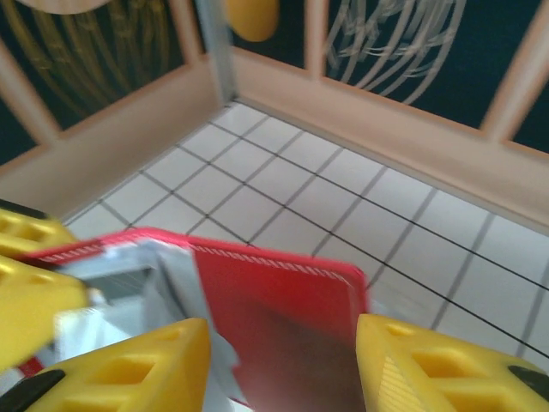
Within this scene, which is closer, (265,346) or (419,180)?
(265,346)

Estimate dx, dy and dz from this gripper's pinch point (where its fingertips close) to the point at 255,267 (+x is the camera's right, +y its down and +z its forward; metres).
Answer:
(-0.008, -0.017, 0.011)

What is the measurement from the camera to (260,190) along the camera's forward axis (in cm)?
64.5

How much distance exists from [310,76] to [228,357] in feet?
2.182

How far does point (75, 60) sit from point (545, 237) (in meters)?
0.841

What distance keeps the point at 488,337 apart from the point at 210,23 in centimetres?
78.2

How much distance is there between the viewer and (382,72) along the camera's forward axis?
59.4cm

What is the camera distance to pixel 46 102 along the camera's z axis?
1.898 feet

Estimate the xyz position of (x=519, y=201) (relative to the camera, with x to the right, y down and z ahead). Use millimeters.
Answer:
(420, -14, 574)

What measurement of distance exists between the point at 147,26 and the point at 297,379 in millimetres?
724

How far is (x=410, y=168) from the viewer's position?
25.91 inches

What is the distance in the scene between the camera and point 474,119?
21.29 inches

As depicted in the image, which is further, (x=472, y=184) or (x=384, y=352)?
(x=472, y=184)

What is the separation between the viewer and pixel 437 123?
0.585 m

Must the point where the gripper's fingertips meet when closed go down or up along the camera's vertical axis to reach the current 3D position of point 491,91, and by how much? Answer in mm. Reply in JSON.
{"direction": "up", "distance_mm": 210}

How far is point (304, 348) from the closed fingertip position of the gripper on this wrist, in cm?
2.5

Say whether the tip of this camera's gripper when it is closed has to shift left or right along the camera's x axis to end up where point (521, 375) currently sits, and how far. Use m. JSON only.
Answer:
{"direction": "right", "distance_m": 0.041}

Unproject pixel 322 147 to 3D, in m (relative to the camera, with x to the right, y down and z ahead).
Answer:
(0.101, -0.131, 0.713)

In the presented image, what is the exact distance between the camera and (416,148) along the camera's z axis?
644mm

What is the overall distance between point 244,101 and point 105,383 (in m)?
0.846

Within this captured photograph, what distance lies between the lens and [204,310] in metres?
0.127

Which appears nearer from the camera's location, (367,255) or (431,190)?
(367,255)

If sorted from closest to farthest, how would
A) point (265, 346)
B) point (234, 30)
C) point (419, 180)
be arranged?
point (265, 346)
point (419, 180)
point (234, 30)

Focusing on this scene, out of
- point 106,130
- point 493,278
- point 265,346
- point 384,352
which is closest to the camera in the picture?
point 384,352

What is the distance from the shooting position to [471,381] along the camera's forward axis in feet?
0.191

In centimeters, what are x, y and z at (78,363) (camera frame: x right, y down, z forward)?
(-3.9, 3.1, 6.7)

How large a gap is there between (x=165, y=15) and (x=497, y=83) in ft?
2.000
